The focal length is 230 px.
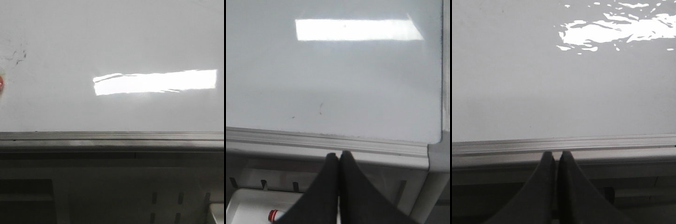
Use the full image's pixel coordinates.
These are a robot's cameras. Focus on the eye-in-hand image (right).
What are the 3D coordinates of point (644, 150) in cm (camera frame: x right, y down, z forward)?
(6.2, 2.9, 18.2)

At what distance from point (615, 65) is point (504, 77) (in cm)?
9.4

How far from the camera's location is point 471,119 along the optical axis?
0.612 feet

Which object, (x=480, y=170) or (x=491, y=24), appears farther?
(x=491, y=24)

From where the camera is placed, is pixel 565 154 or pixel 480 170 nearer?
pixel 565 154

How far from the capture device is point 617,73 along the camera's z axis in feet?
0.633

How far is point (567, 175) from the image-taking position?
0.090 metres

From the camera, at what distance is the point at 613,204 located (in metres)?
0.211

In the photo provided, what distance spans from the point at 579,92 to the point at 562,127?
32 mm

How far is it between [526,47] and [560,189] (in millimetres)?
131

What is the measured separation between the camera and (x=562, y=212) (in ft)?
0.316

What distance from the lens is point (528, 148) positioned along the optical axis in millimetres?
184

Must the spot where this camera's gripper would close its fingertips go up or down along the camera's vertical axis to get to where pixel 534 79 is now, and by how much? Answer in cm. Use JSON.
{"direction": "up", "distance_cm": 5.6}

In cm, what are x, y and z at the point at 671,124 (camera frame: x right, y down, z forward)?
(8.6, 1.0, 18.9)

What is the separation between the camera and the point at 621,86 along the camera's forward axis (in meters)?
0.192

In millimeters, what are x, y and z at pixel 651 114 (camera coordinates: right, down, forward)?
(70, 2, 189)

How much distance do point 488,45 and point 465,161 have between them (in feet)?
0.317

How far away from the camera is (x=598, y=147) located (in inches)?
7.25

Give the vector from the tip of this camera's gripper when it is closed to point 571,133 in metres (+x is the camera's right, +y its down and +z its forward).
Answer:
(0.010, -0.011, 0.070)

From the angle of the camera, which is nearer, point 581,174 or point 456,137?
point 581,174

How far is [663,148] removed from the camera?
183mm

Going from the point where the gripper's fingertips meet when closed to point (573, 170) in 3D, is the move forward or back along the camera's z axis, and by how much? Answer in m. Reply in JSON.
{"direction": "back", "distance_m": 0.024}

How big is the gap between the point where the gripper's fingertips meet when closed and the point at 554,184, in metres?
0.025

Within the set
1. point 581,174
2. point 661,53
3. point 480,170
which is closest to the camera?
point 581,174

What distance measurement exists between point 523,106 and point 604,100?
6.6 cm

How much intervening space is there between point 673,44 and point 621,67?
1.89 inches

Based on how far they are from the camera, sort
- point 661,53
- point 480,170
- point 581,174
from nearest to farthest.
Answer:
point 581,174 < point 480,170 < point 661,53
